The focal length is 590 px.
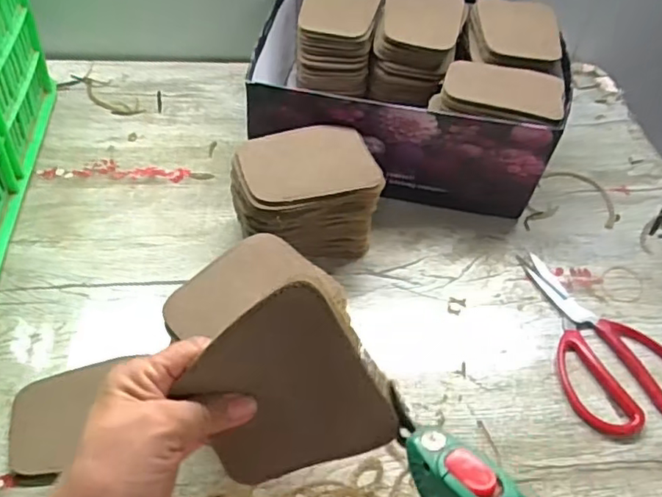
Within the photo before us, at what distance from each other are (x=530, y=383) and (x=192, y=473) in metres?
0.291

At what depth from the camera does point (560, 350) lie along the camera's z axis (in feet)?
1.761

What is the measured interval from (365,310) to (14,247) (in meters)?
0.350

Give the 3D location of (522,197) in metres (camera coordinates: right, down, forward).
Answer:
(0.199, -0.053, 0.628)

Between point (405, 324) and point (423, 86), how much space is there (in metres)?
0.287

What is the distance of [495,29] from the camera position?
65.6 centimetres

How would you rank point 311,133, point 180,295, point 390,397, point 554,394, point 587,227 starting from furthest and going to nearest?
point 587,227 > point 311,133 > point 554,394 > point 180,295 > point 390,397

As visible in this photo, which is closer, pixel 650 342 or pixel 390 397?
pixel 390 397

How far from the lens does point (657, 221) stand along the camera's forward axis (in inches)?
26.66

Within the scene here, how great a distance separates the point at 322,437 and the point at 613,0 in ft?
3.353

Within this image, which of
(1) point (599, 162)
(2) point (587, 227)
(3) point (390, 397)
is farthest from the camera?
(1) point (599, 162)

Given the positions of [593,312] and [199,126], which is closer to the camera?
[593,312]

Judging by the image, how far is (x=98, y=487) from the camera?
0.872 ft

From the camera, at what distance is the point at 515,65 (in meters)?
0.655

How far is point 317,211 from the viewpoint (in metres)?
0.527

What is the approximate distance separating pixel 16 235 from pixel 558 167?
2.004ft

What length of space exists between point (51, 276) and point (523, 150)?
0.472 metres

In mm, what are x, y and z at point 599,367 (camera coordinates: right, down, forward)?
(234, 105, 531)

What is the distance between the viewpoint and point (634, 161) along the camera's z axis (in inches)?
29.20

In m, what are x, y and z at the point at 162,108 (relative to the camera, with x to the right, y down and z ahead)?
(-0.215, -0.179, 0.739)

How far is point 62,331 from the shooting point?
1.666ft

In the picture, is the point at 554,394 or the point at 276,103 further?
the point at 276,103

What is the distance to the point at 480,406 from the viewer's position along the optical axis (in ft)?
1.633
